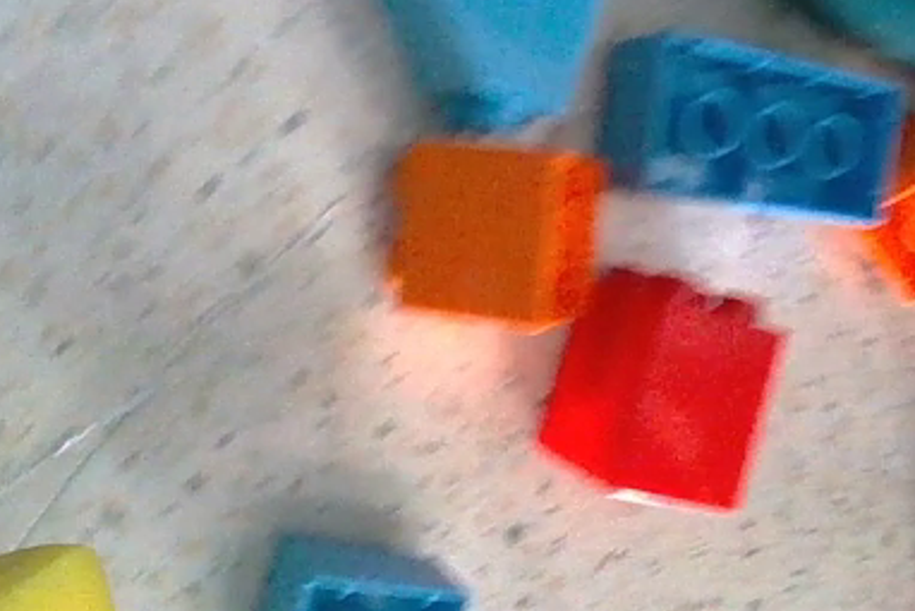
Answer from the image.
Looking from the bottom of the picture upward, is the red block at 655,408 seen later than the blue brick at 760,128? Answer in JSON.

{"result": "no"}

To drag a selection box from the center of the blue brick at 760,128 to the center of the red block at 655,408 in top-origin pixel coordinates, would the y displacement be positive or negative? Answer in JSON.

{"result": "positive"}

